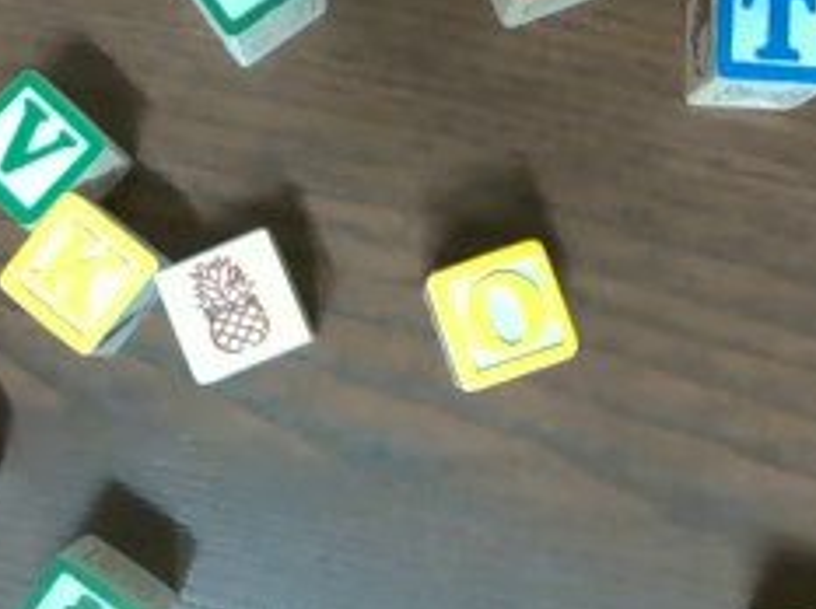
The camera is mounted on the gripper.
Looking at the yellow-faced cube at [495, 299], how wide is it?
Roughly 31 mm.
Guess how far the yellow-faced cube at [495, 299] is from the lens.
It's roughly 275 mm from the lens.
